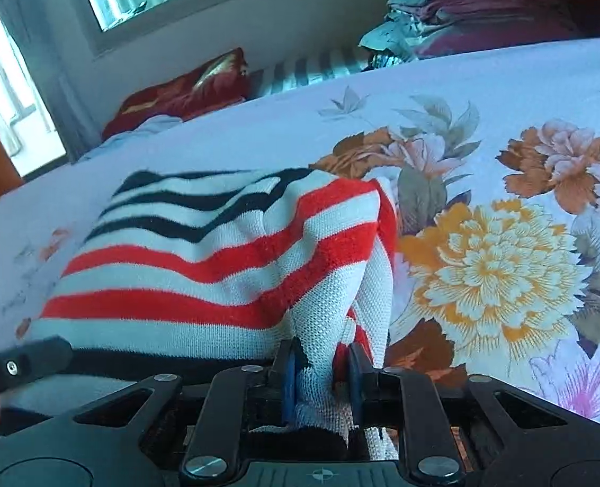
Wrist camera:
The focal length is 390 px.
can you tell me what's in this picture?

a black gripper is pinching the edge of a folded white knit garment with red and black stripes on a flower-print bed sheet, with a shiny red cushion and some piled fabric in the background.

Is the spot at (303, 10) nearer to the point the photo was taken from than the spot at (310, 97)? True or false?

False

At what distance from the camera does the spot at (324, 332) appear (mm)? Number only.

135

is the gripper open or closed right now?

it's mostly closed, with just a small gap between the fingers.

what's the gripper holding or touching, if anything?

a striped knit garment

